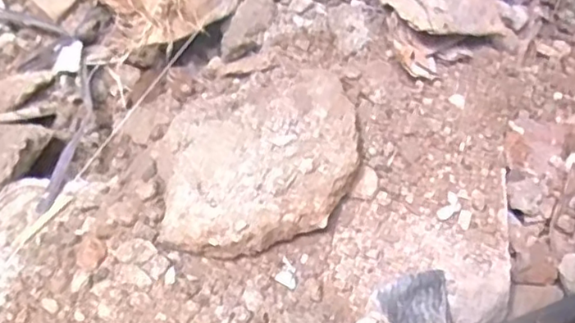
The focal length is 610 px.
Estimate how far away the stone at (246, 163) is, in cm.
47.3
